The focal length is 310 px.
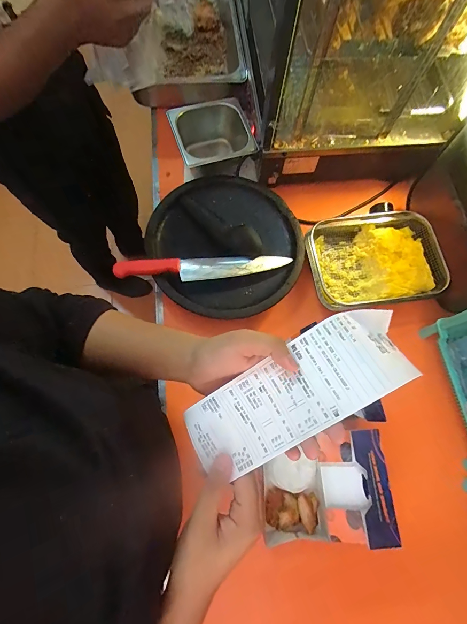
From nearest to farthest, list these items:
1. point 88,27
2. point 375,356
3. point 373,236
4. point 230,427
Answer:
point 375,356 → point 230,427 → point 88,27 → point 373,236

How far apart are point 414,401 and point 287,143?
2.127 feet

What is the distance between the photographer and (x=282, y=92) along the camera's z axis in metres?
0.56

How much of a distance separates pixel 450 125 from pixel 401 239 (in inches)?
10.76

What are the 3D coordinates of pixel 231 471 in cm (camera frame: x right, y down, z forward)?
(-0.2, 14.5, 27.7)

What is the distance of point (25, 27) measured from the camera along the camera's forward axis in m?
0.39

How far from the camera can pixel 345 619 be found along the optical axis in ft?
1.64

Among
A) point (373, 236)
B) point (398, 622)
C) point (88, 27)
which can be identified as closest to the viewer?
point (88, 27)

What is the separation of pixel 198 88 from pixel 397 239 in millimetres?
646

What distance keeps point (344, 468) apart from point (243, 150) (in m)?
0.69

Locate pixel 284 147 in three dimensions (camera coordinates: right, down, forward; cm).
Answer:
(11.4, -36.5, 68.1)

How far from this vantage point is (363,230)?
2.426ft

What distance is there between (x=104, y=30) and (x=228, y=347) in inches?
18.55

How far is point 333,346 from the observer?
0.882 ft

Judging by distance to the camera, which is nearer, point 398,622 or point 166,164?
point 398,622

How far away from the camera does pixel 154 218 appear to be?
668mm

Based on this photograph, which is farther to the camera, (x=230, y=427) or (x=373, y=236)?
(x=373, y=236)

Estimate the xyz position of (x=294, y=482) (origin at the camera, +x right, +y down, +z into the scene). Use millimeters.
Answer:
(112, 316, 565)

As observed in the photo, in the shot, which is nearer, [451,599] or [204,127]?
[451,599]

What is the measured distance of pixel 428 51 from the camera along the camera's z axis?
592 mm

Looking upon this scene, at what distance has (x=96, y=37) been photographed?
43.3 cm

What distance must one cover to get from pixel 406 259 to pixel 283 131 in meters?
0.40

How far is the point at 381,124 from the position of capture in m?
0.69
